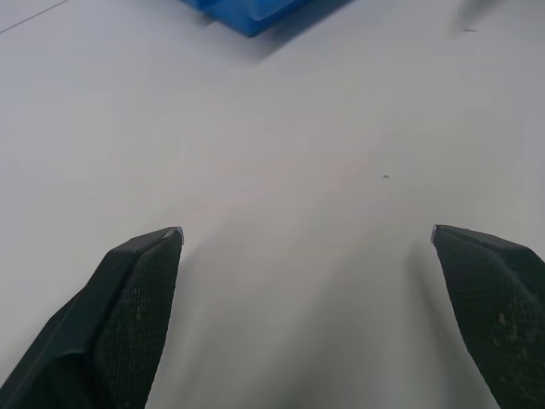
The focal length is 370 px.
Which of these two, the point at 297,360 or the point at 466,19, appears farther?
the point at 466,19

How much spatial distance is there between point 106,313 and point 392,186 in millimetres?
107

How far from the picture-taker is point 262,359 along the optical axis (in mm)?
105

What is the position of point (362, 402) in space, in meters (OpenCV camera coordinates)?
(0.024, 0.053, 0.096)

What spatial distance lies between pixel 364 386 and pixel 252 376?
0.03 meters

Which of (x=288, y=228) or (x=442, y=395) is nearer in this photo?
(x=442, y=395)

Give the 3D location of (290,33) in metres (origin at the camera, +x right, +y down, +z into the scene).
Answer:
(0.010, -0.093, 0.199)

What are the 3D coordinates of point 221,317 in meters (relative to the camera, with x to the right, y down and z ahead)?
(-0.016, 0.035, 0.113)

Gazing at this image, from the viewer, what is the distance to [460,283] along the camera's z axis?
8.6 centimetres

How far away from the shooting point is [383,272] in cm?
11.7

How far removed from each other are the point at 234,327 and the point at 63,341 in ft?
0.20

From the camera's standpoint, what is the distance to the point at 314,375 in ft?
0.34

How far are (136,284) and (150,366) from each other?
0.064ft

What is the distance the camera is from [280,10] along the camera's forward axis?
196 mm

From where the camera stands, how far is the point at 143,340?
2.86 inches

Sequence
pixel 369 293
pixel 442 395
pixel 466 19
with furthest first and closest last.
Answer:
pixel 466 19
pixel 369 293
pixel 442 395

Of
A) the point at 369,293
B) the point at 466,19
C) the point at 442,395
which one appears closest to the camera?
the point at 442,395

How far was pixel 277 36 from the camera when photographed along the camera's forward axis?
0.651 ft

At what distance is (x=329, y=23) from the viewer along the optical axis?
7.94 inches

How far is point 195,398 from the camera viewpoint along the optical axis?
0.325 ft

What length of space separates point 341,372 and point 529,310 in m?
0.06

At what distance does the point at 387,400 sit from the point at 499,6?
0.21 metres

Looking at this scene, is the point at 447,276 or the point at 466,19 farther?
the point at 466,19
